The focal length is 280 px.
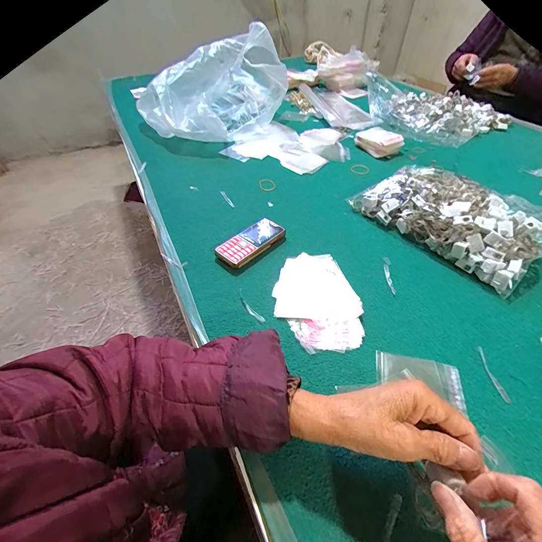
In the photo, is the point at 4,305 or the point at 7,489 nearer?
the point at 7,489

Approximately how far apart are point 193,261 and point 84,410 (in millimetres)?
281

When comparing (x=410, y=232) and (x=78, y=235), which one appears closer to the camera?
(x=410, y=232)

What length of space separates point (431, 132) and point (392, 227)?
0.46m

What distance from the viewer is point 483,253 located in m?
0.43

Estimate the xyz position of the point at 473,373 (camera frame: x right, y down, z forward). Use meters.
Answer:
(0.244, 0.123, 0.340)

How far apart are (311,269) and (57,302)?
1080mm

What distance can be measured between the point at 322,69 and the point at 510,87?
0.72m

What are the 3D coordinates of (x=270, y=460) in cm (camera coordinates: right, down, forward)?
(-0.1, 18.7, 27.9)

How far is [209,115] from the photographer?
2.343ft

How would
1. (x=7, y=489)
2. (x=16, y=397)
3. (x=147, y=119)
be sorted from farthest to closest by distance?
(x=147, y=119) > (x=16, y=397) > (x=7, y=489)

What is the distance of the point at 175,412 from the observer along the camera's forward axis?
26.0 centimetres

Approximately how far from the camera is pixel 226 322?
394 millimetres

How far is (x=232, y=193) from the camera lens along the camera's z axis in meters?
0.63

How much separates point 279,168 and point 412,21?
7.369ft

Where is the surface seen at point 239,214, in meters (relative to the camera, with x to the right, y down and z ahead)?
(-0.065, -0.116, 0.579)

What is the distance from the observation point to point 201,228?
54.2 centimetres

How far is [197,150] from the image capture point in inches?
31.40

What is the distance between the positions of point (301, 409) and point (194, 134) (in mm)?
737

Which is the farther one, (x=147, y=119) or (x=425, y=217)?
(x=147, y=119)

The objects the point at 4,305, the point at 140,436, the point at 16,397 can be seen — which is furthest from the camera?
the point at 4,305

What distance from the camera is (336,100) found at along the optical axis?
1.14m

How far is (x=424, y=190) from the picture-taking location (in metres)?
0.52
